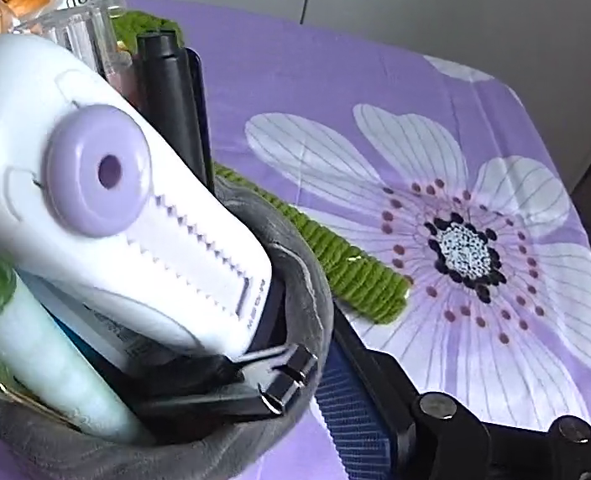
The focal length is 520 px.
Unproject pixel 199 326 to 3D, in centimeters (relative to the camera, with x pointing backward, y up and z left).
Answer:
(-7.5, -1.3, 1.4)

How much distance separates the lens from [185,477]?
0.08 meters

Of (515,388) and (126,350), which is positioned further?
(515,388)

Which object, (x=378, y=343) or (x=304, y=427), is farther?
(x=378, y=343)

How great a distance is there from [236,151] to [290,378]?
20.2cm

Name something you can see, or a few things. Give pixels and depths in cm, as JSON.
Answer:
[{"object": "black binder clip", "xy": [222, 387], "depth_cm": 8.4}, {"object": "green tube", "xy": [29, 346], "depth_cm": 6.6}, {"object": "grey felt pen cup", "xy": [148, 464], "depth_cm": 7.6}, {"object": "black marker", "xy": [172, 102], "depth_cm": 7.7}]

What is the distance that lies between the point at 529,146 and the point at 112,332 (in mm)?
352

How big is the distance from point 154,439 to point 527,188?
0.975ft

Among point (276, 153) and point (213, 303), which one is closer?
point (213, 303)

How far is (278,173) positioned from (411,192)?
0.08m

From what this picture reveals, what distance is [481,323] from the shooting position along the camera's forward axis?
9.37 inches

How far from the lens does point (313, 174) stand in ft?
0.89

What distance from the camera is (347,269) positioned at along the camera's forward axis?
21.3 centimetres

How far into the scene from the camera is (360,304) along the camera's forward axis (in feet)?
0.70

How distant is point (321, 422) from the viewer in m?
0.19

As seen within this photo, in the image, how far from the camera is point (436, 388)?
20.8 centimetres

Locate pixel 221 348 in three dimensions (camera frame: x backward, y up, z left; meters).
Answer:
(-0.082, -0.018, 0.011)

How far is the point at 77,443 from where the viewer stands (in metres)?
0.07
